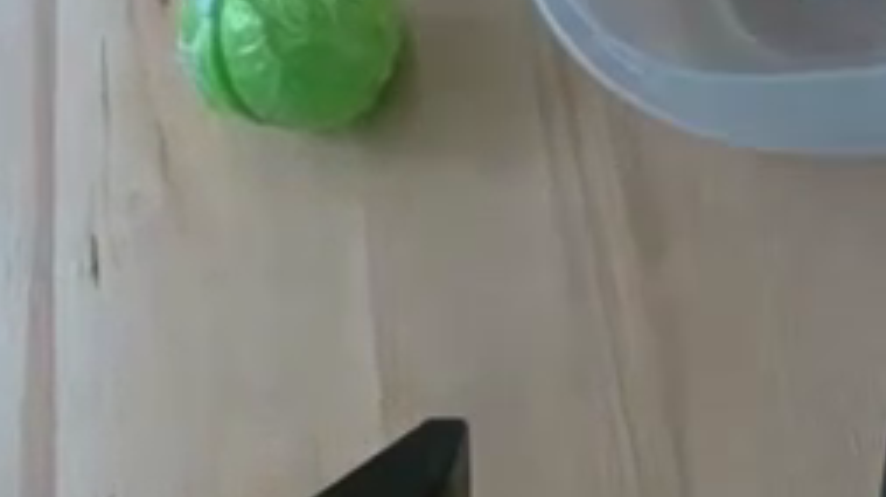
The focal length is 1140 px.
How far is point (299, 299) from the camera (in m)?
0.27
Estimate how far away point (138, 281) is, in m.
0.28
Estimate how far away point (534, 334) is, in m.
0.25
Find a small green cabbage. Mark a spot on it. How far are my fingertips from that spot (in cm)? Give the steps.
Where the fingertips would meet: pixel (703, 483), depth ≈ 11.0 cm
Small green cabbage: pixel (292, 22), depth ≈ 25.0 cm
Forward = object depth - fingertip depth = 25.0 - 11.0 = 14.0 cm
Right of the fingertips ≈ -7.8 cm
Down from the fingertips ≈ -7.7 cm
Straight-line distance = sqrt(forward^2 + right^2 + down^2) = sqrt(14.0^2 + (-7.8)^2 + (-7.7)^2) = 17.8 cm
